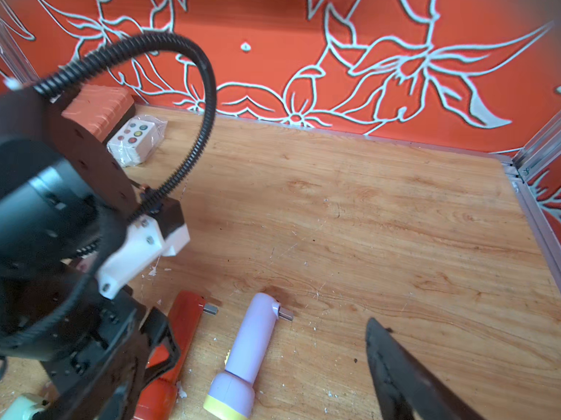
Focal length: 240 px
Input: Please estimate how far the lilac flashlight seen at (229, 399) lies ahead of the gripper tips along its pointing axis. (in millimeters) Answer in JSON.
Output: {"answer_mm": 69}
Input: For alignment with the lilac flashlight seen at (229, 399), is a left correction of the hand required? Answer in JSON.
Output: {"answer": true}
